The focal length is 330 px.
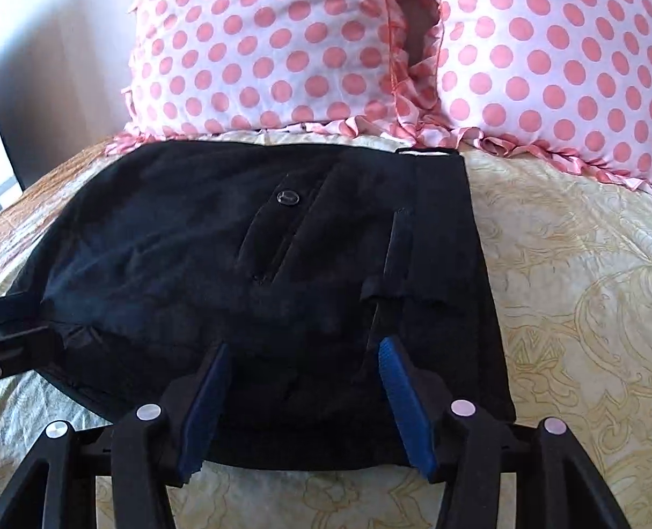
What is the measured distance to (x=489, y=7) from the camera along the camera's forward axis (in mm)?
252

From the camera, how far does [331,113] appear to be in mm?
369

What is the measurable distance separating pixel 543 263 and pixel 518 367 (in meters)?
0.090

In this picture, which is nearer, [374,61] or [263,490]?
[263,490]

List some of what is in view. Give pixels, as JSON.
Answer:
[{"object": "pillows", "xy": [549, 38]}]

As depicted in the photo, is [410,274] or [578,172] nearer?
[410,274]

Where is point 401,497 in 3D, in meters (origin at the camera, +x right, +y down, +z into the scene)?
(0.030, 0.088, 0.100)

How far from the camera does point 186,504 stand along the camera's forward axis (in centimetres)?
9.9

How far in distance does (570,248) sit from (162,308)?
268mm

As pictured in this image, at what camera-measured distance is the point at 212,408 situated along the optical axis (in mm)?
88

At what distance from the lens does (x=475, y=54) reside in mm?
298

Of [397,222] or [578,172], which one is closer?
[397,222]

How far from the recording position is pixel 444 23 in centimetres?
32.3

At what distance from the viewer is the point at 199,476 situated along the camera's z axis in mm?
109

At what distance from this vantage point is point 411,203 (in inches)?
7.44

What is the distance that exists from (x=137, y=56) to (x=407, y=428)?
58.5 cm

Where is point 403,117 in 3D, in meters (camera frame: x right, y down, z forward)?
(0.090, -0.166, 0.341)

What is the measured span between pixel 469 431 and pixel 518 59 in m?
0.376
